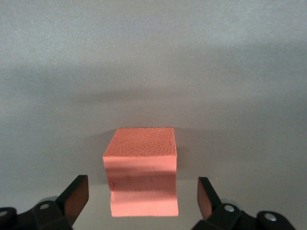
How wide does the hand have to open to take the orange block @ (142,172) (cm)? A rough figure will do. Say it as you would aloud. Answer: six centimetres
For this image, determine the depth of the orange block @ (142,172). Answer in cm. A rough figure will do. Say it as you would aloud. Answer: fifteen centimetres
Guess the length of the orange block @ (142,172). Answer in cm. A rough figure will do. Say it as you would aloud. Answer: eight centimetres
